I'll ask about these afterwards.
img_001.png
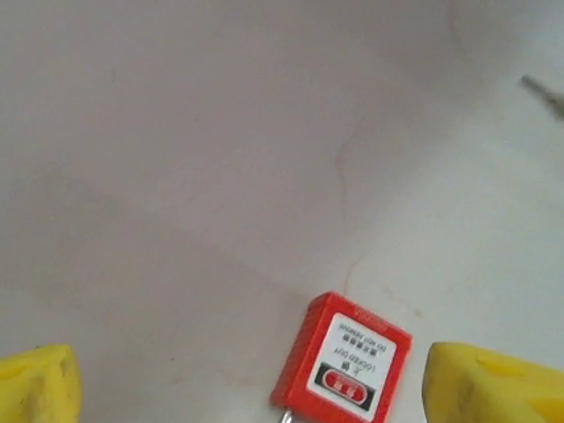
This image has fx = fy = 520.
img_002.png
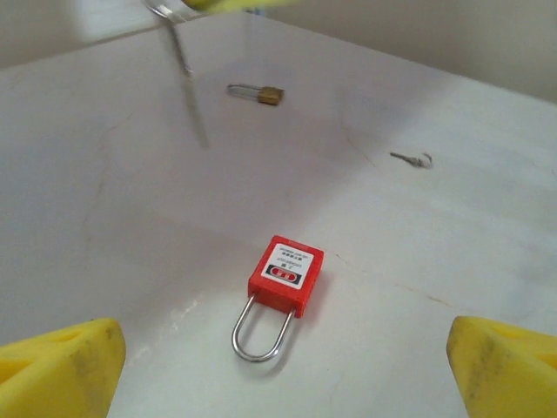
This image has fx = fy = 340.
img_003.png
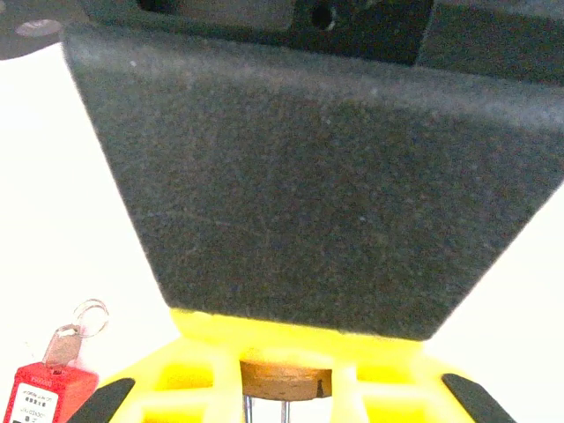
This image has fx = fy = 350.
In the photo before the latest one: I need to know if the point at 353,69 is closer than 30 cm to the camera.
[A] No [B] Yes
[A]
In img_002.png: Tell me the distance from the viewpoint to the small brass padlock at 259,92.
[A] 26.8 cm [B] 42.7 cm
[B]
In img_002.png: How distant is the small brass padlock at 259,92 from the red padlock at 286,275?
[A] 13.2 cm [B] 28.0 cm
[B]
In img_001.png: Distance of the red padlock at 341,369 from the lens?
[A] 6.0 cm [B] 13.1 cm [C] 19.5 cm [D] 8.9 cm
[C]
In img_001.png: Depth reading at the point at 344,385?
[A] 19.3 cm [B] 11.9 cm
[A]
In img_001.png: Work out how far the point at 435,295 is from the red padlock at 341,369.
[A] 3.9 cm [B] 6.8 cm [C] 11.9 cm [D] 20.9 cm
[B]
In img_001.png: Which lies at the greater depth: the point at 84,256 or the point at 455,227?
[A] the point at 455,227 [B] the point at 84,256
[A]
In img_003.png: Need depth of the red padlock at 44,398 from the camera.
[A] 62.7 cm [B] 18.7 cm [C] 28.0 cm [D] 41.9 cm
[B]
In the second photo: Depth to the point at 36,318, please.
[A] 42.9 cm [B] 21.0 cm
[B]
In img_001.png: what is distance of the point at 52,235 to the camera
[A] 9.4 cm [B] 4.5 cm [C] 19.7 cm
[C]
